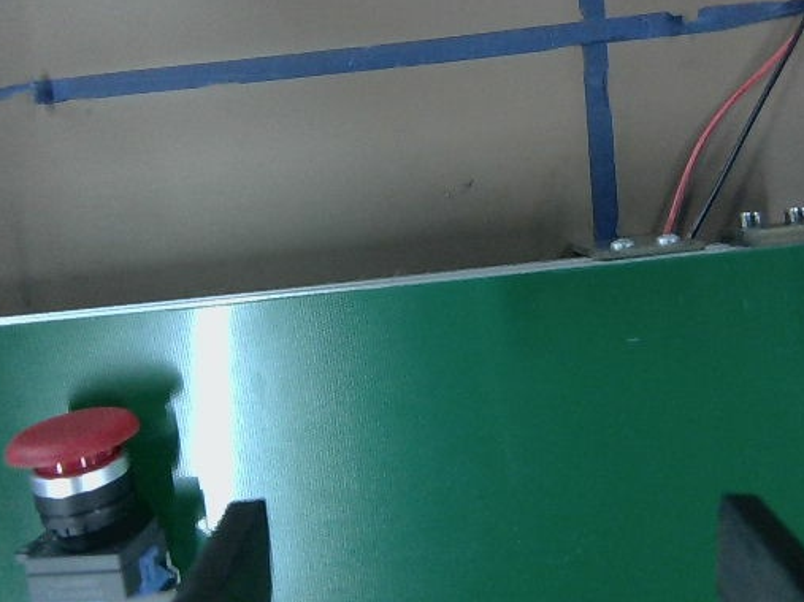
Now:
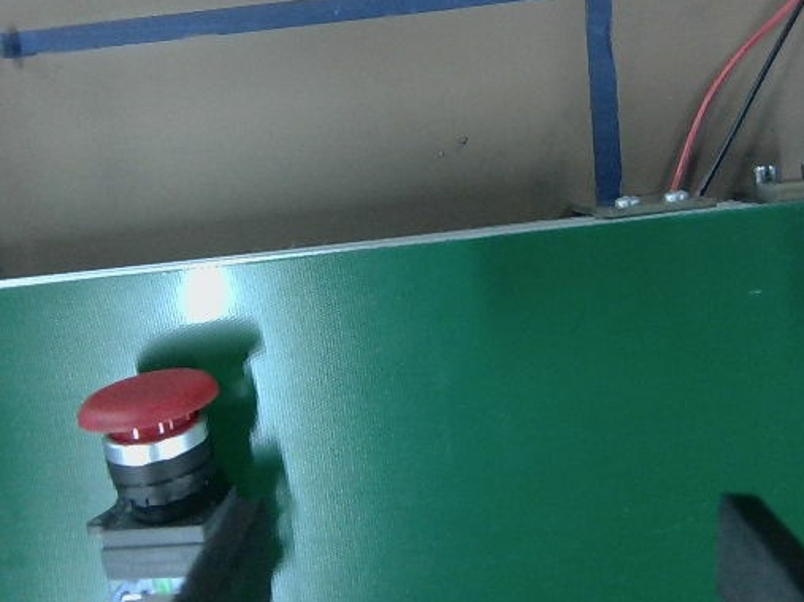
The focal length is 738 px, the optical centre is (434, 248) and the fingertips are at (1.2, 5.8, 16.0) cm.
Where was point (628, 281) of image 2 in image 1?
[624, 317]
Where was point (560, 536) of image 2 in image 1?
[560, 546]
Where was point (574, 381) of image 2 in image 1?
[576, 407]
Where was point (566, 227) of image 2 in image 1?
[565, 268]
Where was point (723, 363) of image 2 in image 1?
[717, 391]
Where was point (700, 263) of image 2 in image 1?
[690, 301]
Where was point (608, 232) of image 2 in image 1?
[604, 272]
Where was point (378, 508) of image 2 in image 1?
[375, 523]
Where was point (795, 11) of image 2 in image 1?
[779, 65]
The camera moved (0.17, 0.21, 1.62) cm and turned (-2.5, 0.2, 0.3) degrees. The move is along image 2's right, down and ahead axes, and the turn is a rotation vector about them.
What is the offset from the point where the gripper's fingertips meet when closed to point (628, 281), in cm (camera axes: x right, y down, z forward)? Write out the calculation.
Same point in image 1: (624, 317)
Lens distortion: small
With the camera's turn undone = (624, 317) rotated by (2.5, -0.2, -0.3) degrees = (621, 284)
Parallax in x = 621 - 628 = -7 px, too small to triangulate
Depth by eye ≈ 22.1 cm
Right of the camera = (x - centre x) * depth / focal length = (628 - 434) * 22.1 / 738 = 5.8 cm
Down from the camera = (y - centre y) * depth / focal length = (281 - 248) * 22.1 / 738 = 1.0 cm
Offset = (right, down, depth) - fingertips = (5.8, 1.0, 22.1) - (1.2, 5.8, 16.0) = (4.6, -4.8, 6.1) cm
If I closed now, would that point be between the fingertips? no
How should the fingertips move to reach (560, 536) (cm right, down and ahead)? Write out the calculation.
Same point in image 1: (560, 546)
Lens distortion: small, but the parallax is too slight for a reliable depth
Depth by eye ≈ 23.1 cm
Right of the camera = (x - centre x) * depth / focal length = (560 - 434) * 23.1 / 738 = 3.9 cm
Down from the camera = (y - centre y) * depth / focal length = (536 - 248) * 23.1 / 738 = 9.0 cm
Offset = (right, down, depth) - fingertips = (3.9, 9.0, 23.1) - (1.2, 5.8, 16.0) = (2.7, 3.2, 7.1) cm
If I closed now, would that point be between the fingertips? no
